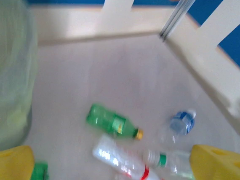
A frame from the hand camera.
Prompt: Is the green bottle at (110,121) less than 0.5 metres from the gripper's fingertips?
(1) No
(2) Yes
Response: (2) Yes

